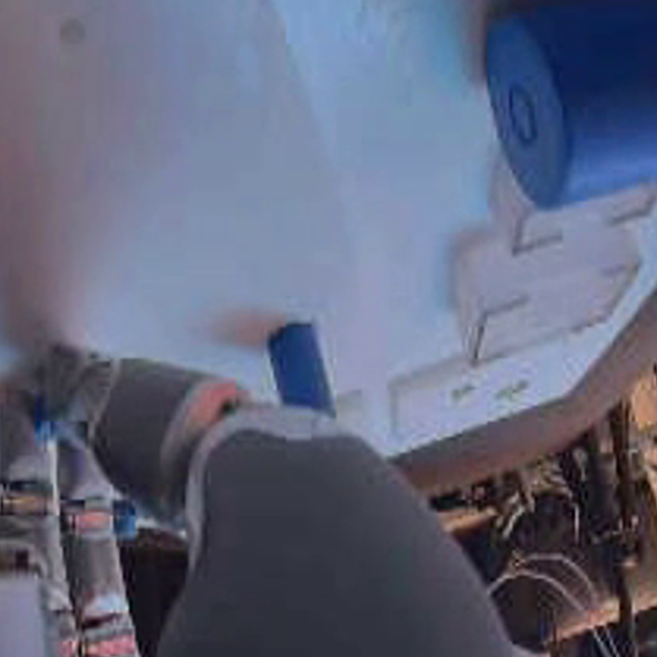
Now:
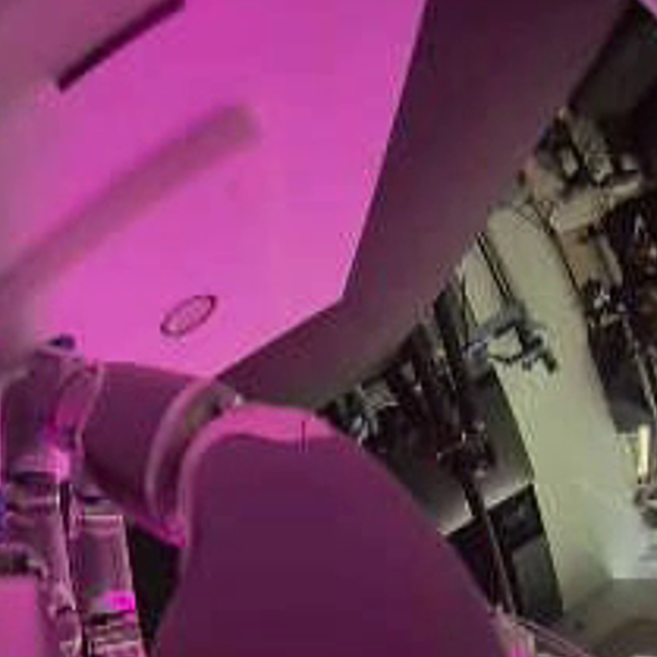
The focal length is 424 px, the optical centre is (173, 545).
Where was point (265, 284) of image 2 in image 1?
[539, 381]
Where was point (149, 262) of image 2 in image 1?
[517, 364]
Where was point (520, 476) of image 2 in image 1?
out of view
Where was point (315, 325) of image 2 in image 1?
[541, 408]
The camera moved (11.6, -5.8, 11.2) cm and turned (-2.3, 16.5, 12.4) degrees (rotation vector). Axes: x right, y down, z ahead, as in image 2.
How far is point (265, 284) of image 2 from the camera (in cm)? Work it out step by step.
Same point in image 1: (539, 381)
Lens distortion: too large to triangulate
Depth ≈ 16.0 cm
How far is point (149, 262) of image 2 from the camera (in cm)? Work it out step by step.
Same point in image 1: (517, 364)
Lens distortion: too large to triangulate
Depth ≈ 10.7 cm
